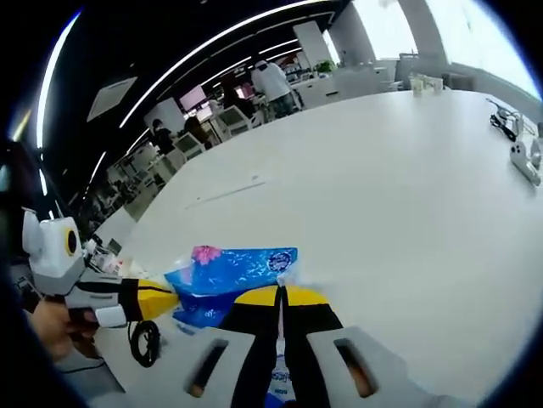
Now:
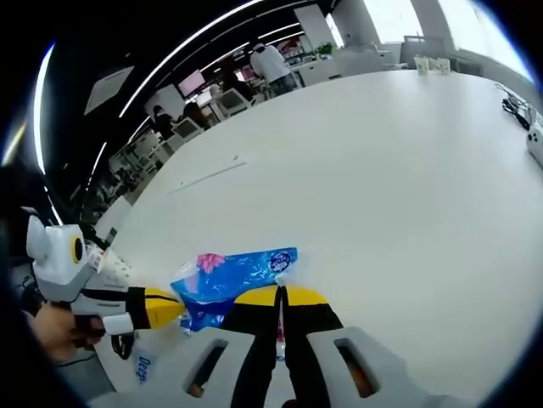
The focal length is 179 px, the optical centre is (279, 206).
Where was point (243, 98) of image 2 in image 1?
[244, 115]
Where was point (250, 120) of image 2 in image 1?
[255, 140]
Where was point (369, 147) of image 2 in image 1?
[370, 170]
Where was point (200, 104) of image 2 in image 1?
[201, 120]
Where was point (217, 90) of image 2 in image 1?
[216, 106]
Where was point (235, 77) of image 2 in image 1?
[236, 94]
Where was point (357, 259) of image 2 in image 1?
[366, 258]
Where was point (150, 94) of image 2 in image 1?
[151, 107]
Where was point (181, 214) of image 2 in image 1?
[201, 227]
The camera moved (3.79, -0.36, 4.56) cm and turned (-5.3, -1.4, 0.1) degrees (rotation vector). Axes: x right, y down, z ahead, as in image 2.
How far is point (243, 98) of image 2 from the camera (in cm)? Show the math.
Same point in image 1: (244, 115)
Lens distortion: too large to triangulate
Estimated depth: about 213.3 cm
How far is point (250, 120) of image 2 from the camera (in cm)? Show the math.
Same point in image 1: (255, 140)
Lens distortion: too large to triangulate
Estimated depth: about 62.0 cm
